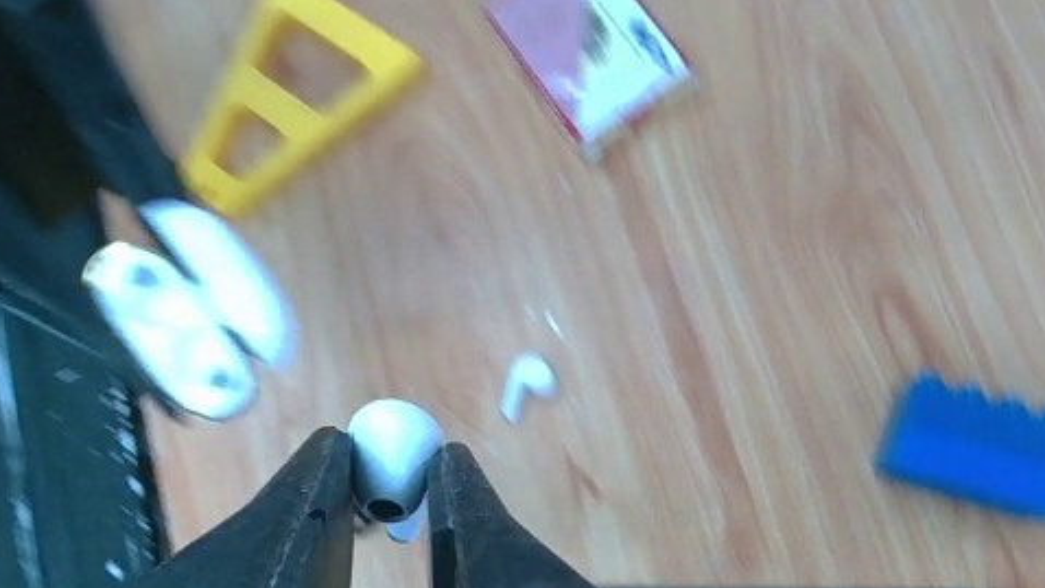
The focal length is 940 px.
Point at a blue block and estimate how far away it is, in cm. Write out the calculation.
Location: (980, 447)
Edge pixels: (965, 500), (995, 400)
Span in pixels = √((995 − 965)² + (500 − 400)²) = 104 px
Actual span ≈ 4.3 cm
Depth = focal length × actual span ÷ span in pixels = 940 × 4.3 ÷ 104 = 38.9 cm
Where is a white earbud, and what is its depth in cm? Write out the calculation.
Location: (394, 433)
Edge pixels: (373, 520), (403, 403)
Span in pixels = √((403 − 373)² + (520 − 403)²) = 121 px
Actual span ≈ 1.8 cm
Depth = focal length × actual span ÷ span in pixels = 940 × 1.8 ÷ 121 = 14.0 cm
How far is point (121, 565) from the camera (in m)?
0.469
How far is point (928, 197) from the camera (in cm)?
42.7
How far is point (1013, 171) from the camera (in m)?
0.422
